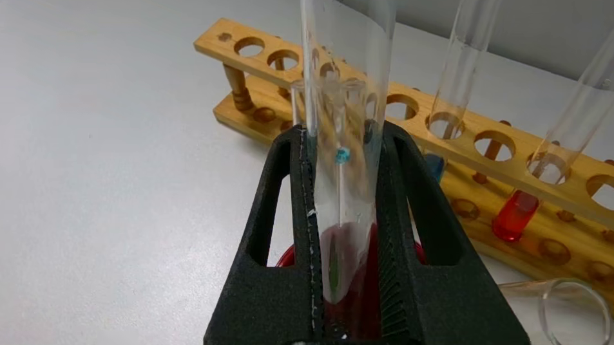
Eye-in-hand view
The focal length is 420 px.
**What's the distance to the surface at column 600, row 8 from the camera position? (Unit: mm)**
338 millimetres, roughly.

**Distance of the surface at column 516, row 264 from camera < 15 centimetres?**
No

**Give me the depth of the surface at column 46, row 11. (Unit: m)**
About 0.500 metres.

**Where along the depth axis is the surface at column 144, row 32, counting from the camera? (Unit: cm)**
I'd say 46.5 centimetres.

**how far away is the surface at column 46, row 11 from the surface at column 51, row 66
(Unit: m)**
They're about 0.118 metres apart.

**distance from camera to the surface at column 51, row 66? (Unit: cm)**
Around 43.4 centimetres.

